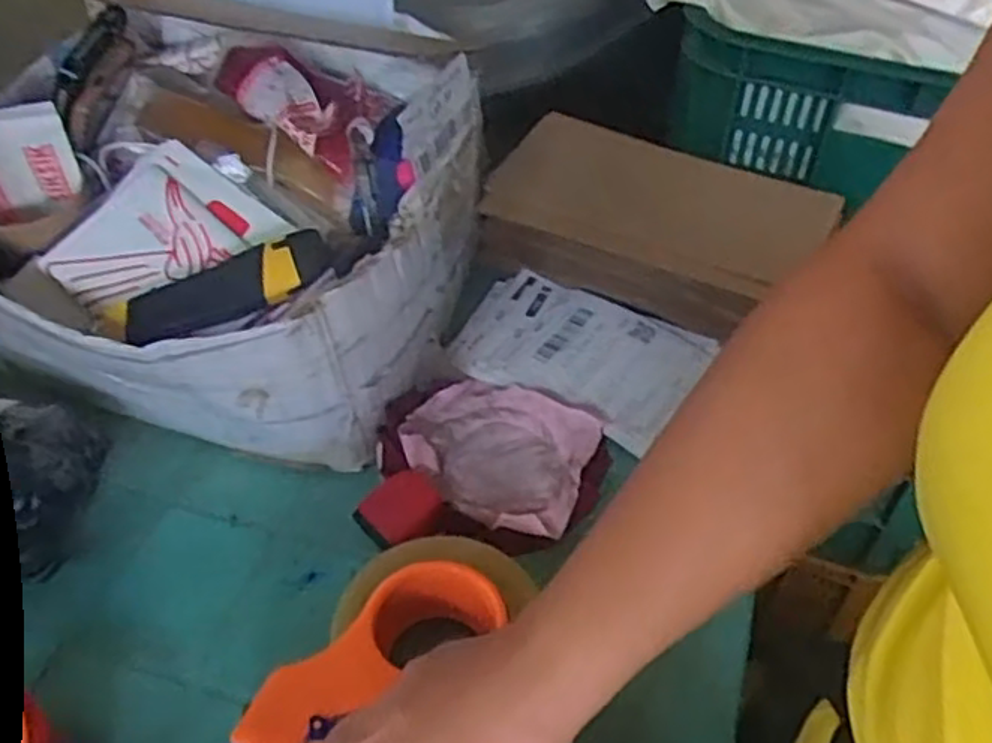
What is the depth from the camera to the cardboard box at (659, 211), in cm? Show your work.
Edges: (486, 179), (791, 269)
Real span across the line of sight ≈ 25.6 cm
Span in the image = √((791 - 486)² + (269 - 179)²) = 318 px
Focal length ≈ 890 px
Depth = focal length · real span / span in the image = 890 · 25.6 / 318 = 71.6 cm
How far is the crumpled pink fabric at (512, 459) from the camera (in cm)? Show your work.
Edges: (399, 425), (578, 497)
Real span across the line of sight ≈ 13.4 cm
Span in the image = √((578 - 399)² + (497 - 425)²) = 193 px
Depth = focal length · real span / span in the image = 890 · 13.4 / 193 = 61.8 cm
